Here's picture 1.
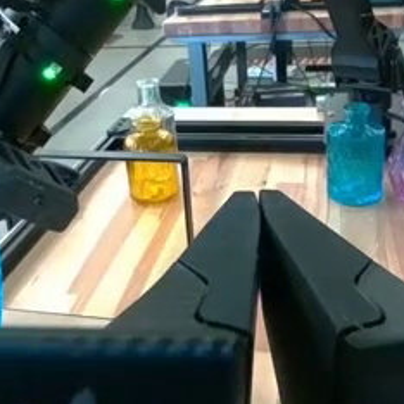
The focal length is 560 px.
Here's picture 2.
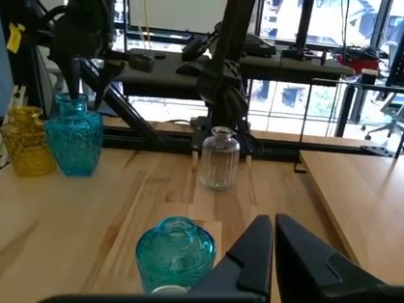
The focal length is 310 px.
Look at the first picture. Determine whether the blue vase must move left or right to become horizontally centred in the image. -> Left
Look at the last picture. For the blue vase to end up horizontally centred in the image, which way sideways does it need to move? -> Right
